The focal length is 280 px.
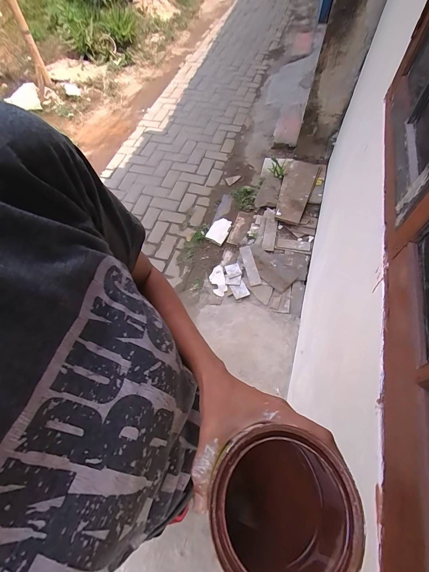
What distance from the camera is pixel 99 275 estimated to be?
213 mm

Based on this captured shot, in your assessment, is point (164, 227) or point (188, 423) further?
point (164, 227)

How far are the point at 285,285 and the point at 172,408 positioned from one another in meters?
1.444

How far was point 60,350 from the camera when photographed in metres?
0.183

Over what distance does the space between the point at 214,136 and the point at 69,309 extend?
265.3 centimetres

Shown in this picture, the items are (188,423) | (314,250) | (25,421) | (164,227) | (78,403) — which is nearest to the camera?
(25,421)

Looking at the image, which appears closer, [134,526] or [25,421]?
[25,421]

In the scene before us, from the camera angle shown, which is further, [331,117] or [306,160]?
[306,160]

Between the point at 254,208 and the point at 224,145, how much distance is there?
0.854 m

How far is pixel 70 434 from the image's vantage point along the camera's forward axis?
0.607 ft

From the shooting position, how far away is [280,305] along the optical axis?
156.2cm

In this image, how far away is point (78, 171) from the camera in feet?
0.698

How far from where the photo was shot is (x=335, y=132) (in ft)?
6.219

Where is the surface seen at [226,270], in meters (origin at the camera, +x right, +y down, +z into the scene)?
(0.075, -0.098, 1.724)

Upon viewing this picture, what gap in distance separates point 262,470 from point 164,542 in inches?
46.48

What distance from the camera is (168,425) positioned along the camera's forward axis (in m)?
0.242

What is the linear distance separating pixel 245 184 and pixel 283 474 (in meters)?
2.156

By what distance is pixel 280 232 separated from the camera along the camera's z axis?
1825mm

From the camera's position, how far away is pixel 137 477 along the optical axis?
211 mm

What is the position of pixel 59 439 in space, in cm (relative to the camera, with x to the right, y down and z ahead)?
(-10.0, 9.9, 18.0)

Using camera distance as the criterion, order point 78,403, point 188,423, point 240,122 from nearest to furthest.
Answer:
point 78,403 < point 188,423 < point 240,122

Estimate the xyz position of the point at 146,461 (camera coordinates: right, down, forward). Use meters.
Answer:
(-0.053, 0.138, 0.220)

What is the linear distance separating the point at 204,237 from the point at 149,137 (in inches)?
53.98
